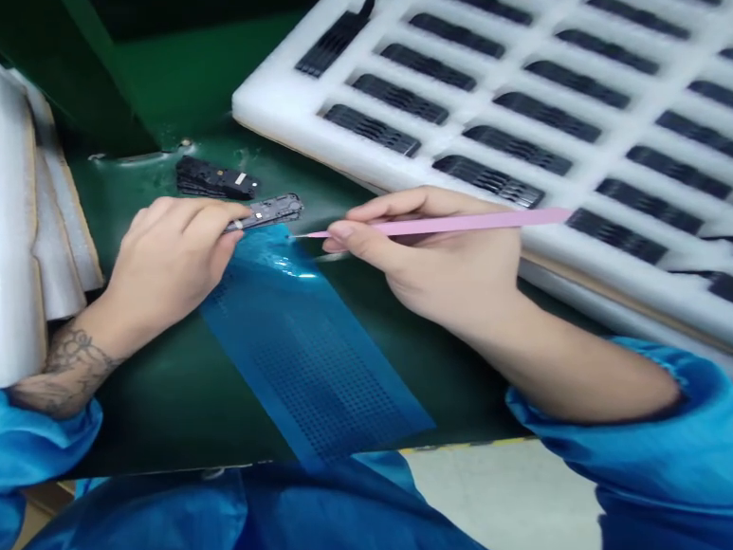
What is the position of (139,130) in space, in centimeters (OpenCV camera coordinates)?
(-17.8, -16.5, 19.3)

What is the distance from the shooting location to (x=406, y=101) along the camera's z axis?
0.739ft

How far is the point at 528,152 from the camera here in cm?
25.6

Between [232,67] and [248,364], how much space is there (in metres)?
0.340

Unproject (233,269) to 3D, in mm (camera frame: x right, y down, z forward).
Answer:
(-103, -5, 233)

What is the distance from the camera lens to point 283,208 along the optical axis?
0.230 metres

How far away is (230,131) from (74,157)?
143 mm

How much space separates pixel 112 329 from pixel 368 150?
22.7 cm

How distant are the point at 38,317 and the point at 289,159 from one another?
0.819 ft

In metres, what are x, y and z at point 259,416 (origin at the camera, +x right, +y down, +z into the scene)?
(-0.081, 0.153, 0.241)

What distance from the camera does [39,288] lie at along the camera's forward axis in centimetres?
12.7

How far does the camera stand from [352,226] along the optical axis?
19.0 centimetres

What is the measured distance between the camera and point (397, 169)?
0.219 meters

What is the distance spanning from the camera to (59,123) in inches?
6.53

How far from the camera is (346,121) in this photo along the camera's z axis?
0.688 ft

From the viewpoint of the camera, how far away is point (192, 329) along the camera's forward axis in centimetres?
22.1

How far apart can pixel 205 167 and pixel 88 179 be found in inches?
4.37
